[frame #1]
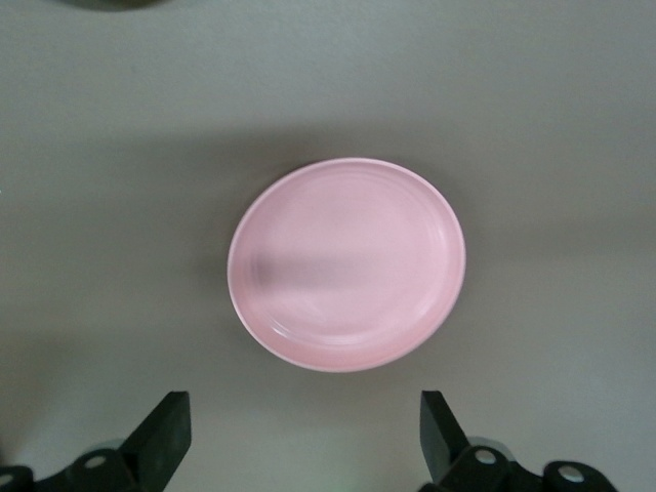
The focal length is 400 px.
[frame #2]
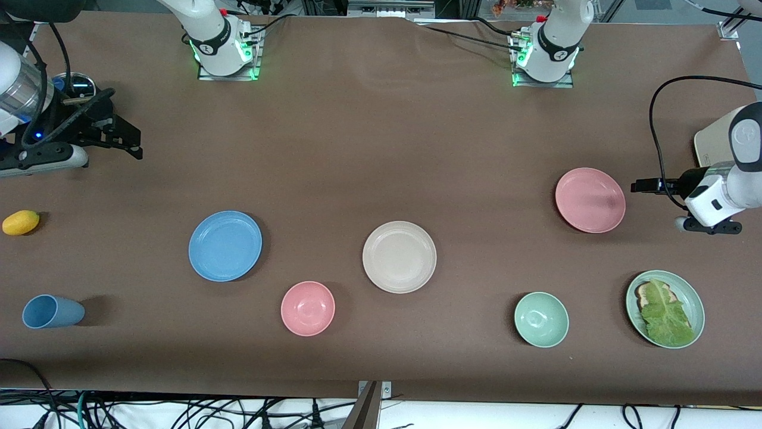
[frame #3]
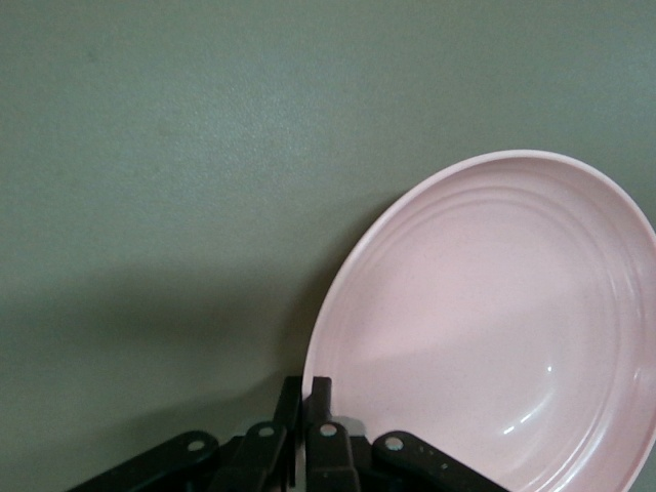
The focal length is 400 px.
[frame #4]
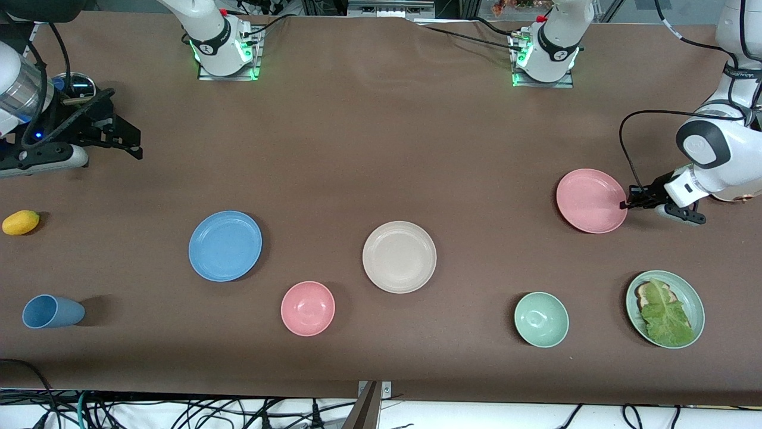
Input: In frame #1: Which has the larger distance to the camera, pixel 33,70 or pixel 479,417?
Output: pixel 479,417
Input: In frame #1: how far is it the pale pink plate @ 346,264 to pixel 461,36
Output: They're about 19.8 cm apart.
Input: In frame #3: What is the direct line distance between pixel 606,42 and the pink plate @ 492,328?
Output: The distance is about 16.5 cm.
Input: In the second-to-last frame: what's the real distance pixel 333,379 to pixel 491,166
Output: About 11.2 cm, straight-line.
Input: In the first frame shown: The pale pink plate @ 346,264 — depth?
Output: About 35.0 cm.
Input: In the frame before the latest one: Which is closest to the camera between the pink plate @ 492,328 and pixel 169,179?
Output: That would be pixel 169,179.
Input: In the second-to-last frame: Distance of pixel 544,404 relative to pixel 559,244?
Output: Around 8.4 cm, point to point.
